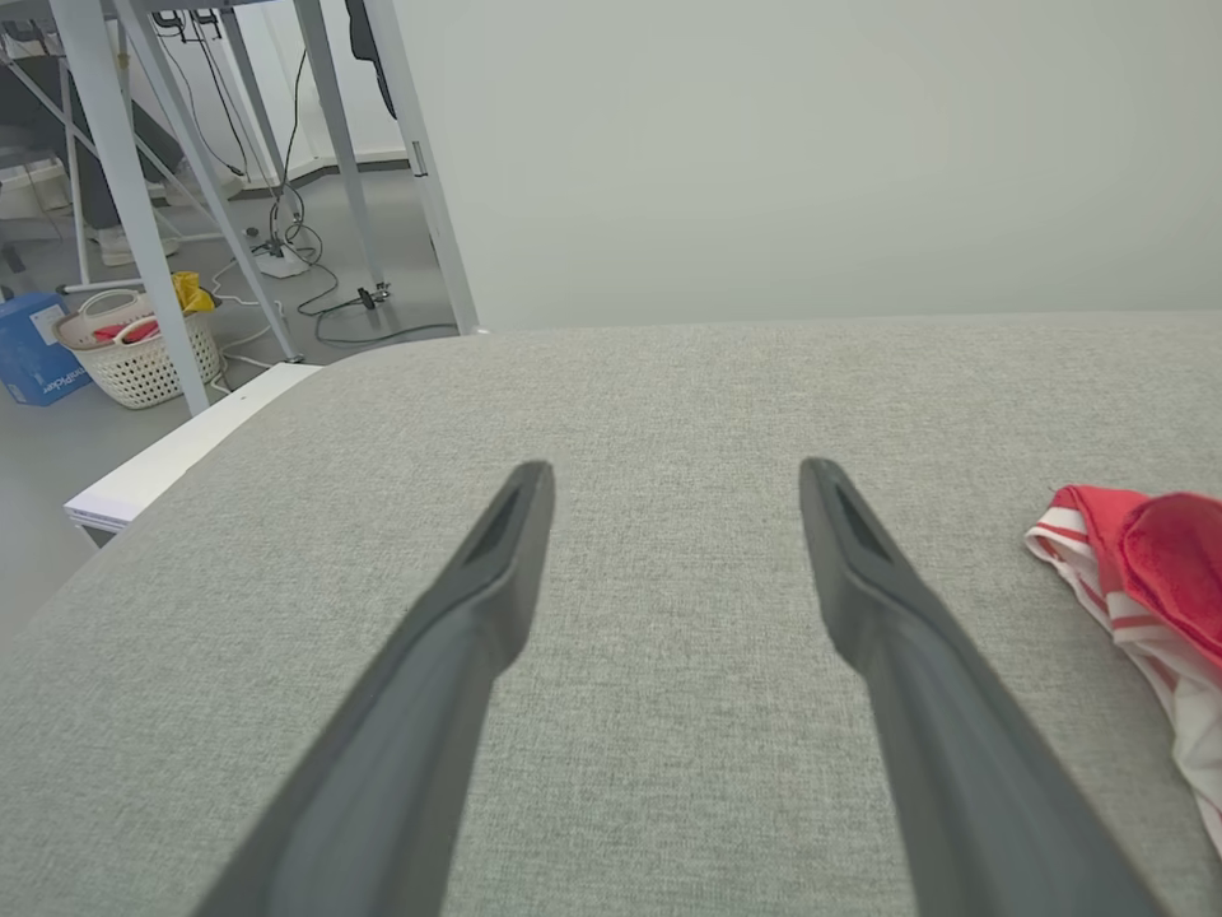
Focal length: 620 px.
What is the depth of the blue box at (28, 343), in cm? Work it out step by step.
Actual size ≈ 22.3 cm
Opposite edges: (7, 301), (56, 399)
Size in pixels = √((56 − 7)² + (399 − 301)²) = 110 px
Depth = focal length × actual size / size in pixels = 620 × 22.3 / 110 = 125.7 cm
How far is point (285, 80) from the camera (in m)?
2.293
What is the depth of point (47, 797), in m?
0.199
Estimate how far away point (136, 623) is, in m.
0.262
